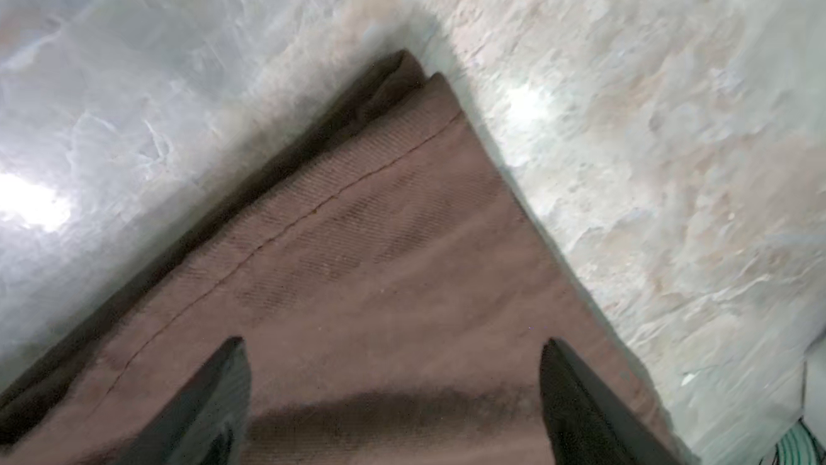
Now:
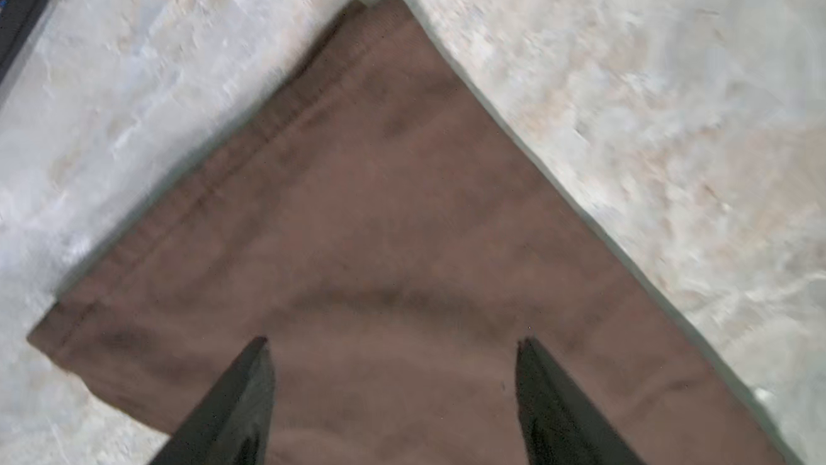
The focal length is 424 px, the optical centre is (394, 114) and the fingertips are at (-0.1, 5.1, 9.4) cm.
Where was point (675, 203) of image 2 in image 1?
[697, 210]
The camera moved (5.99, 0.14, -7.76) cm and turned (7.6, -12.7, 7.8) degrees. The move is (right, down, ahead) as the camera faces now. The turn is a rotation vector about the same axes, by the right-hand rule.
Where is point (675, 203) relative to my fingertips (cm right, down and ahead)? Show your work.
Match in image 1: (697, 210)
Lens distortion: small
With the camera's turn undone = (697, 210) rotated by (-7.6, 12.7, -7.8) degrees = (905, 239)
Shift in x = 905 - 675 = 230 px
Pixels from centre = 905 - 394 = 511 px
Depth = (focal length * move right - pixels from centre * move ahead) / shift = (424 * 5.99 - 511 * (-7.76)) / 230 = (2539.76 - (-3965.36)) / 230 = 6505.12 / 230 = 28.3 cm
Right of the camera ~ 18.8 cm
Down from the camera ~ 5.6 cm
Offset = (right, down, depth) - fingertips = (18.8, 5.6, 28.3) - (-0.1, 5.1, 9.4) = (18.9, 0.5, 18.9) cm
Is that point where the fingertips would close? no
